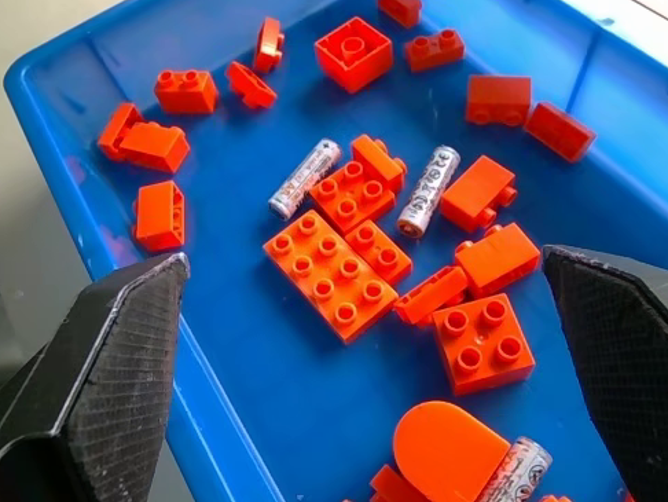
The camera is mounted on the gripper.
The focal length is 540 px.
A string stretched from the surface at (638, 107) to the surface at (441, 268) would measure 11 cm.
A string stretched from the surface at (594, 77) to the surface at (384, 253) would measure 12 cm.
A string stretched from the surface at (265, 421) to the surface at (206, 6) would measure 23 cm.
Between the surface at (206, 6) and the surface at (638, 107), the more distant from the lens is the surface at (206, 6).
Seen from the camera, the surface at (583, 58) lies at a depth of 24 cm.
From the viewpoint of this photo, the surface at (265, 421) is 22 cm away.
